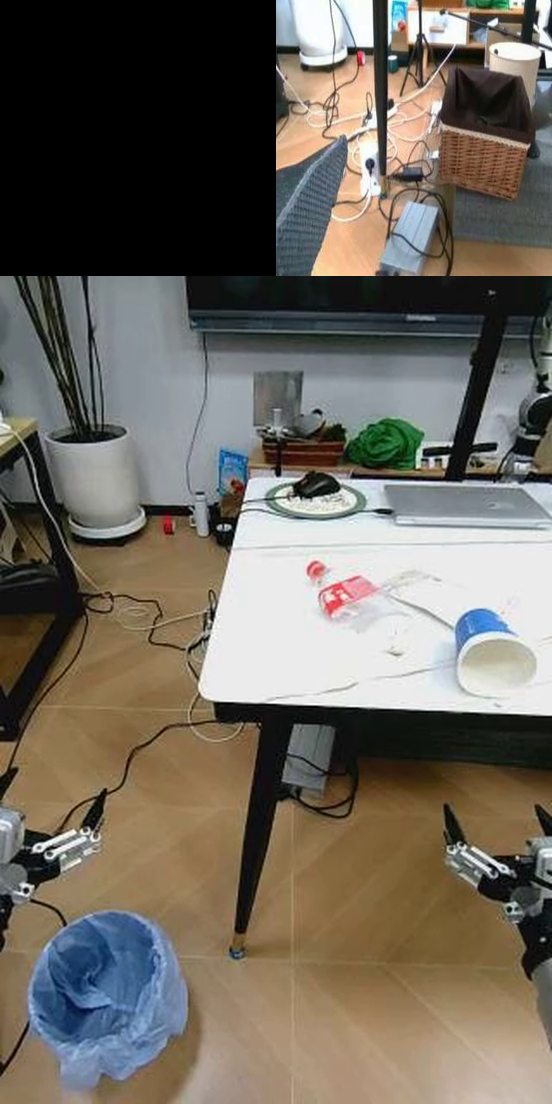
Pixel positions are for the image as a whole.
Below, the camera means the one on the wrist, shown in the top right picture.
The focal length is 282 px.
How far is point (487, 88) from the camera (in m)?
1.299
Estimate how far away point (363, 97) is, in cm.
200.2
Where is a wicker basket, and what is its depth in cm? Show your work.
Location: (485, 141)
Edges: (441, 155), (523, 174)
Size in pixels = sqrt((523 - 441)^2 + (174 - 155)^2) = 84 px
Real size: about 29.4 cm
Distance = focal length * real size / size in pixels = 282 * 29.4 / 84 = 98.7 cm
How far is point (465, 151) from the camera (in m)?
0.985
